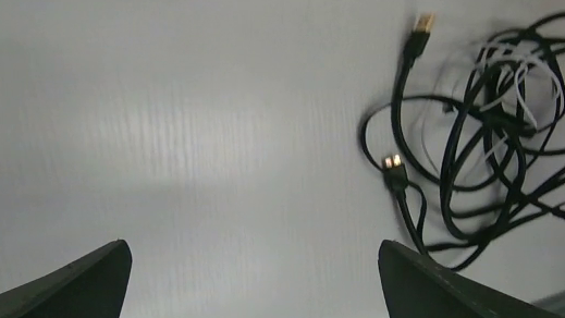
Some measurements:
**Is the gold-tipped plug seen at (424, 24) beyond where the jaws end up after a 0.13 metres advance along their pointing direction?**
Yes.

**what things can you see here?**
black cables with metal-tipped plugs, a thin white cord, a pale surface, two dark gripper fingers

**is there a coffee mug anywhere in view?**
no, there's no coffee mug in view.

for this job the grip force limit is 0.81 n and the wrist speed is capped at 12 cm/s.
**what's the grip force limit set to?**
the grip force limit is 0.81 n.

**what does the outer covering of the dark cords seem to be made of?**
it looks like a flexible plastic or rubber.

